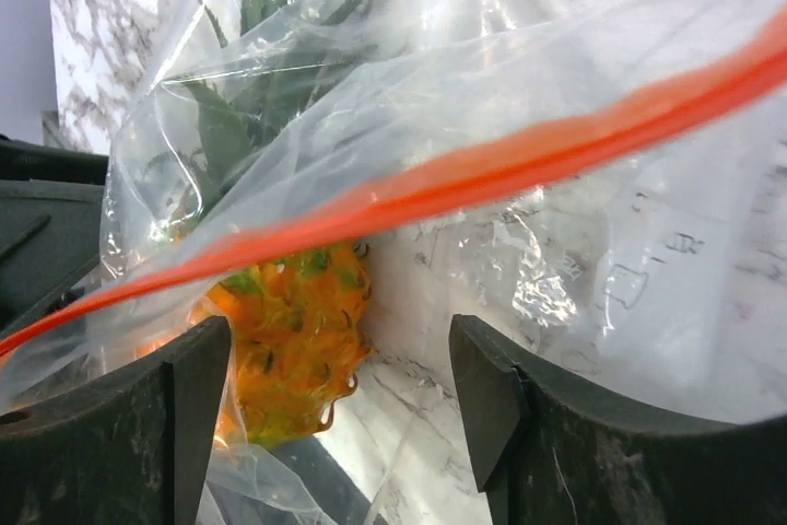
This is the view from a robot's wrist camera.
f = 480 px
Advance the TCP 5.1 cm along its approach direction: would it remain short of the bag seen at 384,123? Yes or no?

Yes

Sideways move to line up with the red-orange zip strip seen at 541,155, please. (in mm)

Roughly 62 mm right for the red-orange zip strip seen at 541,155.

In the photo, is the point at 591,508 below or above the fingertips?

In the photo, the point at 591,508 is below the fingertips.

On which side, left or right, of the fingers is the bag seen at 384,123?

Right, that's it.

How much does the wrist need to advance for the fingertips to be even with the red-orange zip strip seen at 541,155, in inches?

Roughly 1.5 in.

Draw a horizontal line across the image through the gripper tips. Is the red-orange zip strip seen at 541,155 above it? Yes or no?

Yes.

